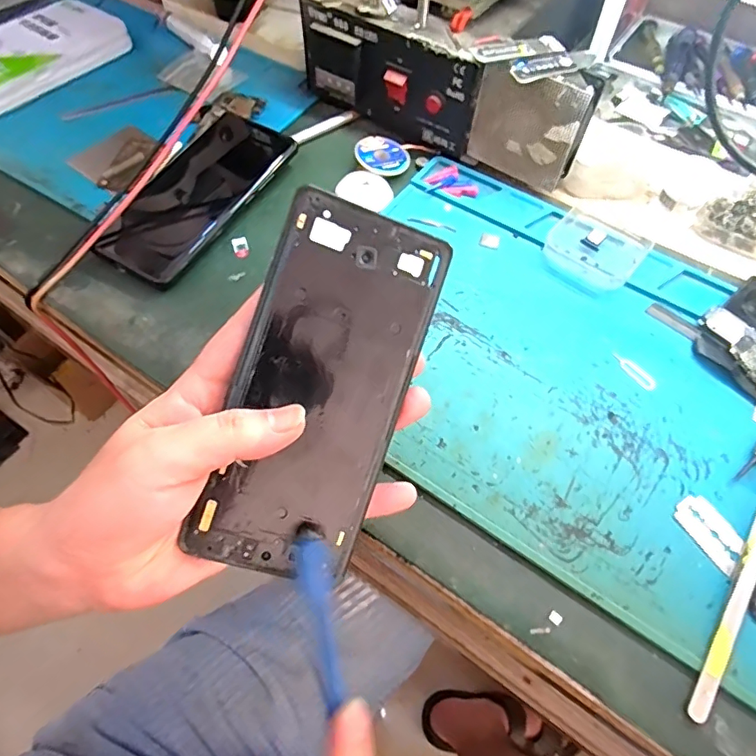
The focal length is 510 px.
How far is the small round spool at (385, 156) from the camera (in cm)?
42.8
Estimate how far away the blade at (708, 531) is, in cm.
27.4
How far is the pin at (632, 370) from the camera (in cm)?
32.8
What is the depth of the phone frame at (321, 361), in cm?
22.6
